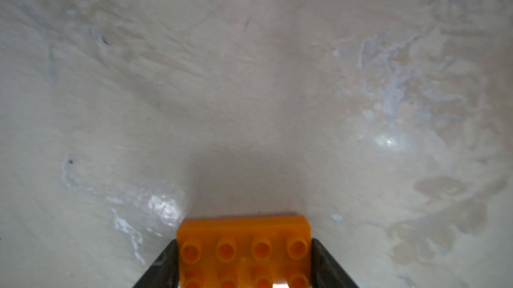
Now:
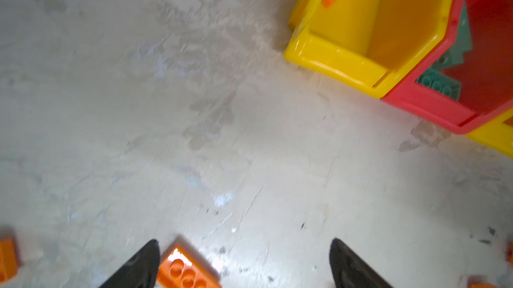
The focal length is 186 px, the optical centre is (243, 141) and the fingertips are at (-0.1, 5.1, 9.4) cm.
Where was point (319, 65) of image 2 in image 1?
out of view
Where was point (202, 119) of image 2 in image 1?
[430, 212]
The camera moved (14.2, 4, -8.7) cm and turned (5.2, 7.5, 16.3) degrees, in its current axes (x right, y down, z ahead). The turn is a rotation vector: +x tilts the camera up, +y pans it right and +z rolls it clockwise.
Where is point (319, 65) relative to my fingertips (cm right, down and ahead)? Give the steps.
Same point in image 1: out of view, so can't triangulate
Depth ~ 19.1 cm
Right of the camera ~ 7.9 cm
Down from the camera ~ -7.3 cm
Offset = (right, down, depth) - fingertips = (7.9, -7.3, 19.1) - (-0.1, 5.1, 9.4) = (8.0, -12.4, 9.7) cm
Between the fingers? no
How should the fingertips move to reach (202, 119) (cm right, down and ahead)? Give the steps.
Same point in image 1: (430, 212)
Lens distortion: small
Corrected for the turn = (430, 212) rotated by (-5.2, -7.5, -16.3) degrees = (403, 174)
Shift in x = 403 - 202 = 201 px
Pixels from centre = 403 - 243 = 160 px
Depth = (focal length * move right - pixels from centre * move ahead) / shift = (186 * 14.2 - 160 * (-8.7)) / 201 = (2641.2 - (-1392)) / 201 = 4033.2 / 201 = 20.1 cm
Right of the camera ~ -4.5 cm
Down from the camera ~ -2.1 cm
Offset = (right, down, depth) - fingertips = (-4.5, -2.1, 20.1) - (-0.1, 5.1, 9.4) = (-4.4, -7.2, 10.7) cm
Between the fingers? no
